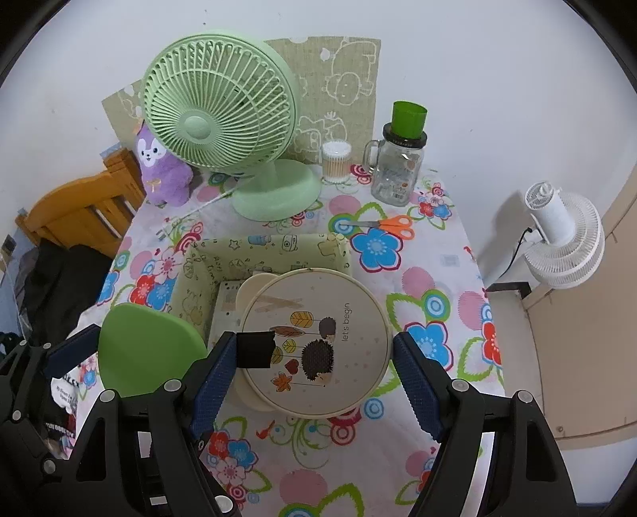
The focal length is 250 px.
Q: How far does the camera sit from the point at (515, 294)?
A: 1091 millimetres
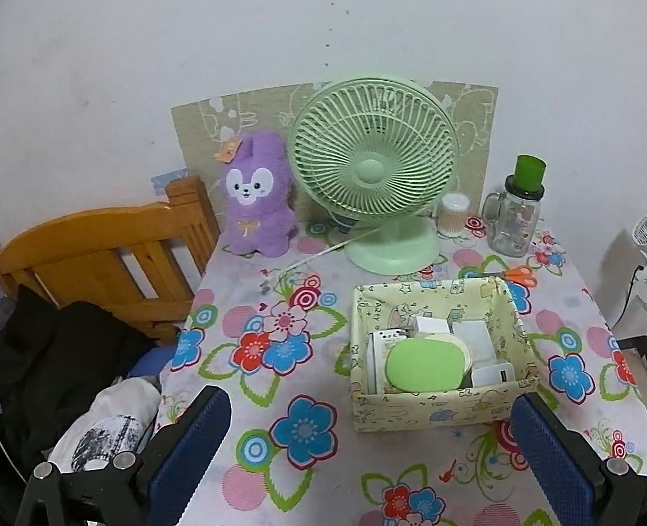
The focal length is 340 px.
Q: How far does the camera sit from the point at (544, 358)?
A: 398 millimetres
